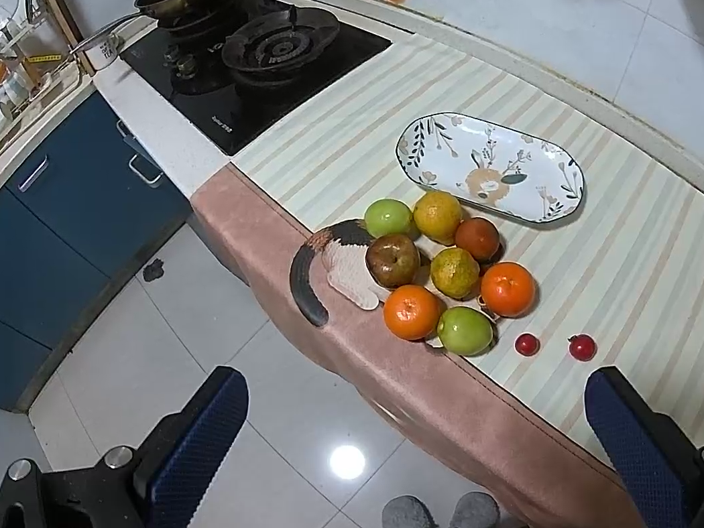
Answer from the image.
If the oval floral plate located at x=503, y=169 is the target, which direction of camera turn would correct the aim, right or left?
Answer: Right
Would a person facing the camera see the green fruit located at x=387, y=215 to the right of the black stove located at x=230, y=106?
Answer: No
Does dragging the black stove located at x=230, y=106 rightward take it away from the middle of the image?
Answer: No
